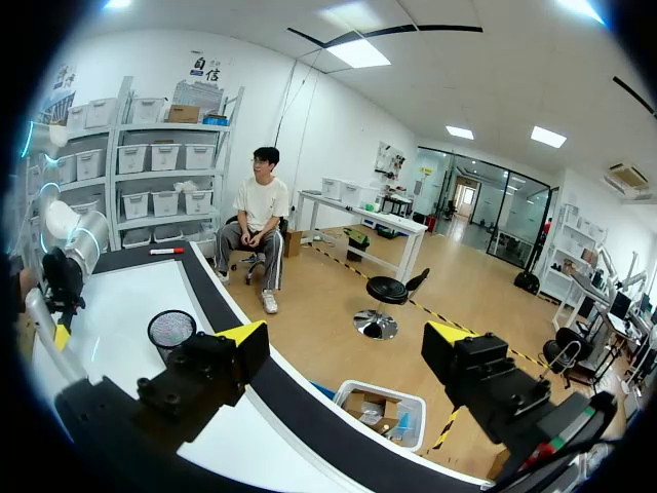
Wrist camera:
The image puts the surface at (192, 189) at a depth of five feet.
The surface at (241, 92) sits five feet from the camera.
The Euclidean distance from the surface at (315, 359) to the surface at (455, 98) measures thirteen feet.
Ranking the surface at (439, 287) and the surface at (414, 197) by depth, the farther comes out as the surface at (414, 197).
